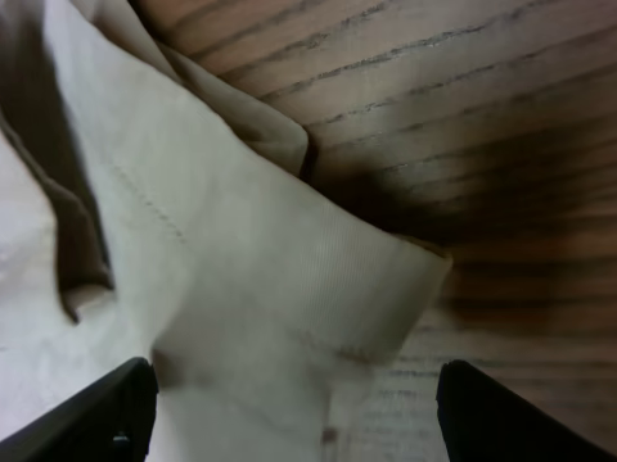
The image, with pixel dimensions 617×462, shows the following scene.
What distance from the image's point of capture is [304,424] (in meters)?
0.129

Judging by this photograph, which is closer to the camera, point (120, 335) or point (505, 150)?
point (505, 150)

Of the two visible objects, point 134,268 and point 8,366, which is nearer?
point 134,268

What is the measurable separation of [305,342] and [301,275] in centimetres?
2.0

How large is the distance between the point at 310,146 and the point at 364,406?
80 mm

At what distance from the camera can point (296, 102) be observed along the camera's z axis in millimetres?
111

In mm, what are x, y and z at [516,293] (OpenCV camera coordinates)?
(53, 16, 108)

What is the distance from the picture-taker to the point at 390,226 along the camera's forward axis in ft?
0.370

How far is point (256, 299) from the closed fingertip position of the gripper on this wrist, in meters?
0.030

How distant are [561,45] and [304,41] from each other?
0.059 m

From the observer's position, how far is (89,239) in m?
0.131

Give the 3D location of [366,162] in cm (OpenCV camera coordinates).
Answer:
(1.5, -1.8, 11.0)

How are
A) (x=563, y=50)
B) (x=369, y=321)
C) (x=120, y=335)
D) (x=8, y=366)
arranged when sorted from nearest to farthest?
1. (x=563, y=50)
2. (x=369, y=321)
3. (x=120, y=335)
4. (x=8, y=366)

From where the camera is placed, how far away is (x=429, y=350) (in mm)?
118

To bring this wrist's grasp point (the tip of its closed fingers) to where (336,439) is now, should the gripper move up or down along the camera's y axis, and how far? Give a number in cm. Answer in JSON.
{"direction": "down", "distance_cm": 3.3}

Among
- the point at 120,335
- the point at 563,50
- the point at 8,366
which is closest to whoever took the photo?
the point at 563,50

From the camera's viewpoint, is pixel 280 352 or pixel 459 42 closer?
pixel 459 42

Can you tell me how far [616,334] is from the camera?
0.339 feet

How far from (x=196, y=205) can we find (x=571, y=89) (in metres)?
0.096

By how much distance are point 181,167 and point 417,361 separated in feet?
0.283

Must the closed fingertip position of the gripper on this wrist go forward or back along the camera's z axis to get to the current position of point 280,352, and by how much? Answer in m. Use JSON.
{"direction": "forward", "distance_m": 0.026}

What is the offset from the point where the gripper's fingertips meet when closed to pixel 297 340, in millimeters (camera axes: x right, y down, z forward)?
(0, -3, 24)

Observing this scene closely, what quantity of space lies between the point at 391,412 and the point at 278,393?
3.5cm

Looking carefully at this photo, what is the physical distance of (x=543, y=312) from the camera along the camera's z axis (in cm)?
10.7

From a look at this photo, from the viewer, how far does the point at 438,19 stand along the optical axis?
9.7cm

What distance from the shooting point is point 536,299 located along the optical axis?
0.107 m

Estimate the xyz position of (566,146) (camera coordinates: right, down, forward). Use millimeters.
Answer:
(59, -19, 96)
